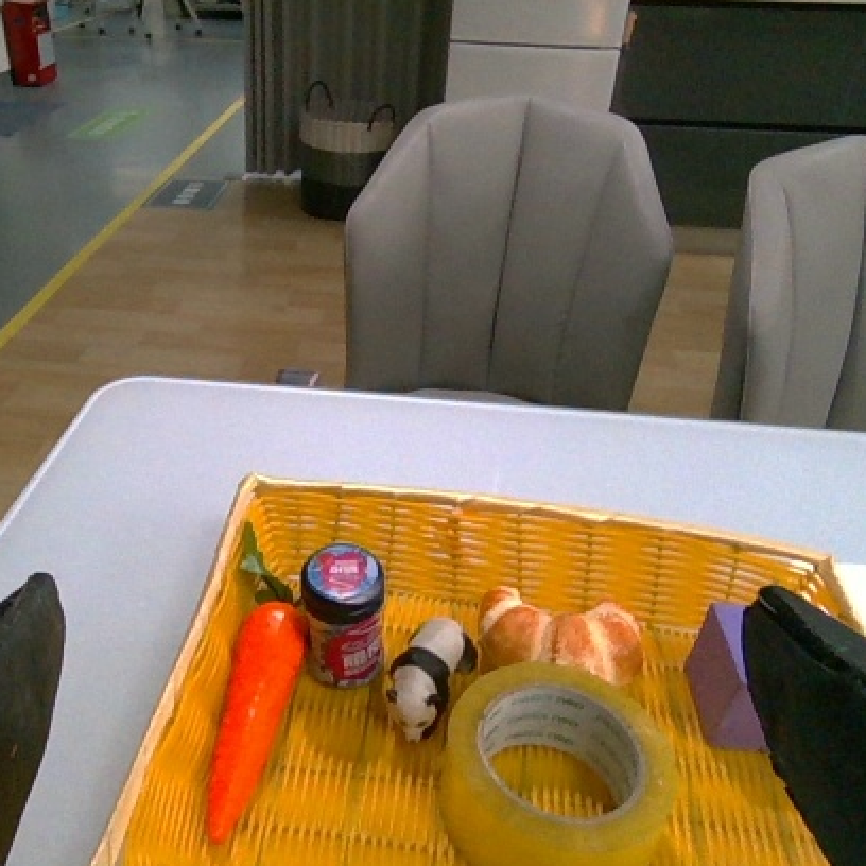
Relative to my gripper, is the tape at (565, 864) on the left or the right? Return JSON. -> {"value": "right"}
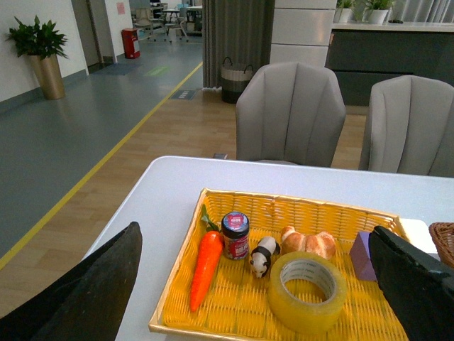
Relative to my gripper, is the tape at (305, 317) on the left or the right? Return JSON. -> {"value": "right"}
